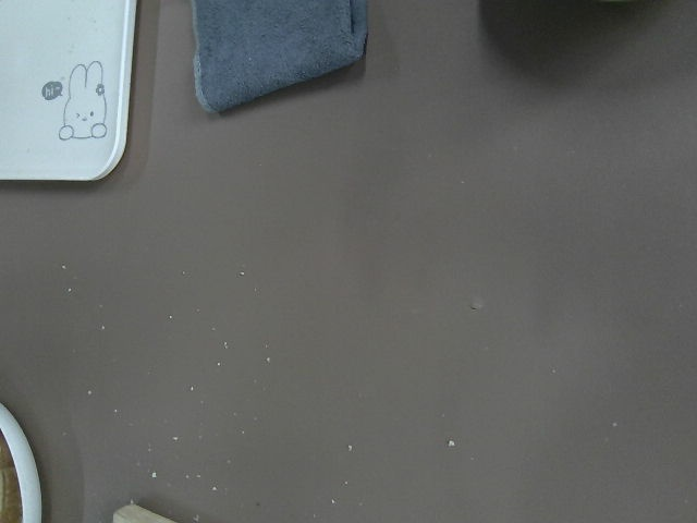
### Of pixel (448, 333) and pixel (667, 268), which is a longer way from the camera?
Pixel (448, 333)

### Given 480 mm, is pixel (153, 439) nearer the camera than that?
Yes

### How far is pixel (557, 397) from where the picture was taken?
253 mm

### Work out how far pixel (95, 439) is from the camera's viewpoint.
406 mm

### What's the straight distance from pixel (448, 333) over to pixel (557, 397)?
62 mm

### What is the depth value of pixel (632, 80)?
241 mm

